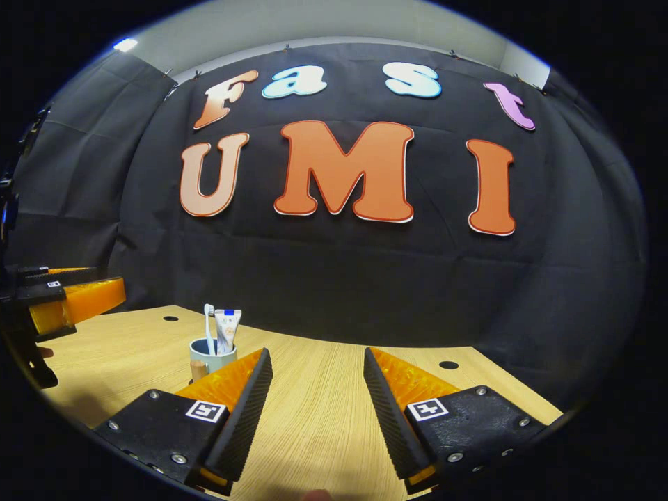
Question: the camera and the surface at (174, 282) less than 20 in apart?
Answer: No.

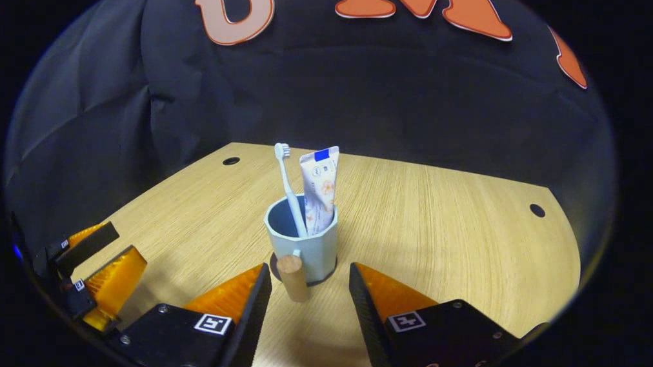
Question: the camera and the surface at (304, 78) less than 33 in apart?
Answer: Yes.

